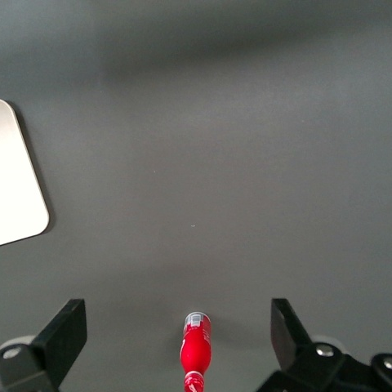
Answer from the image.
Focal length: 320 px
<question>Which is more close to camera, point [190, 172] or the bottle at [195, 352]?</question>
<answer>The bottle at [195, 352]</answer>
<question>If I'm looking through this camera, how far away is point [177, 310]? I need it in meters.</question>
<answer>0.633 m</answer>
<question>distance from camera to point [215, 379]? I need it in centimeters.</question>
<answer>64.8 cm</answer>
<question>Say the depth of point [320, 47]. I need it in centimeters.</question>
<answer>57.5 cm</answer>
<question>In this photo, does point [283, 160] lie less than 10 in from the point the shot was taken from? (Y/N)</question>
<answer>N</answer>
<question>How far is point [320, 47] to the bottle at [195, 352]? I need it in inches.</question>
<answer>22.7 in</answer>
